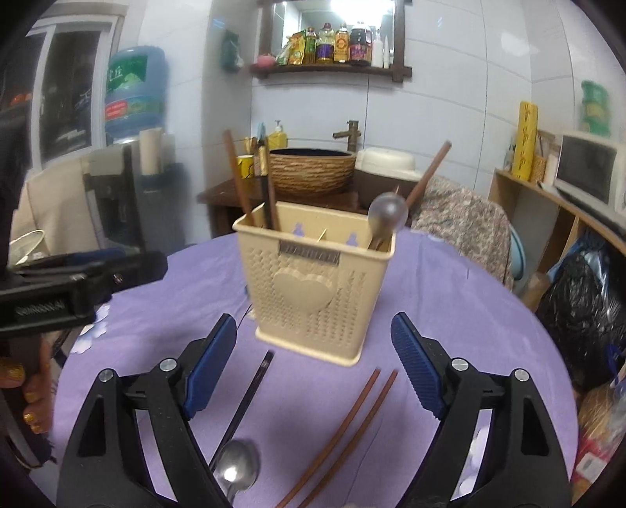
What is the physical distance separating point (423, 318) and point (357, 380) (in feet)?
0.486

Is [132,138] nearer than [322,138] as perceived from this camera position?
Yes

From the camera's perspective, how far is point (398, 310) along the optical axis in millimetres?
337

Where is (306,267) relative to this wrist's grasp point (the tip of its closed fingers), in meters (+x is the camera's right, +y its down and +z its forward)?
(-0.007, -0.024, 0.074)

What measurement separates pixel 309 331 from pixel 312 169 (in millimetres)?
612

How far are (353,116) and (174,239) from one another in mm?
1017

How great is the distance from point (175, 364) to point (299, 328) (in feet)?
0.629

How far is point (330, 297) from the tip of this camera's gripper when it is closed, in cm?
8.3

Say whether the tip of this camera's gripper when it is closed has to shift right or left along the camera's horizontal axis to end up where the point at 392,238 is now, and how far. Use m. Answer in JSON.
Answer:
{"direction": "right", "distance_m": 0.068}

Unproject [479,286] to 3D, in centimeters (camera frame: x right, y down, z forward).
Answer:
(31.8, 6.5, 37.8)

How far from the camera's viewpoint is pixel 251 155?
1.084 metres

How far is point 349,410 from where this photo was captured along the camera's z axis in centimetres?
20.5

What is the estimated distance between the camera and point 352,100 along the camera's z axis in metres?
0.955

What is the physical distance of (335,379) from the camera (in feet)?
0.789

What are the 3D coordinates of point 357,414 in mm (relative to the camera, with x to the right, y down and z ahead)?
(44, 164, 201)

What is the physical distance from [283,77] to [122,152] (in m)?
0.827

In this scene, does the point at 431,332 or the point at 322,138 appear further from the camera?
the point at 322,138

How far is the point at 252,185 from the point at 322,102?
1.734 feet

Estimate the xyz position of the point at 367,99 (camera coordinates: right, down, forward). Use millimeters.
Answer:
(254, -713, 936)

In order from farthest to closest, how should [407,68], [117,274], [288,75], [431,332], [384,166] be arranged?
[288,75], [407,68], [384,166], [431,332], [117,274]

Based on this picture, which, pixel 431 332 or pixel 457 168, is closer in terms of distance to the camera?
pixel 431 332

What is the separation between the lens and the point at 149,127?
70.0cm

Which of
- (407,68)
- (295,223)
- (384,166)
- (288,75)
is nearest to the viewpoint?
(295,223)

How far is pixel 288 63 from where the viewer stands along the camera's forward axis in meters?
0.852

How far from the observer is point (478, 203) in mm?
614

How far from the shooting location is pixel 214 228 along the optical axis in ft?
3.262

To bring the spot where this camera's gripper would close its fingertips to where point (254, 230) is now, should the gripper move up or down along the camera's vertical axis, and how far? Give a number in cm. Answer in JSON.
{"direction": "up", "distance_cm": 5.5}
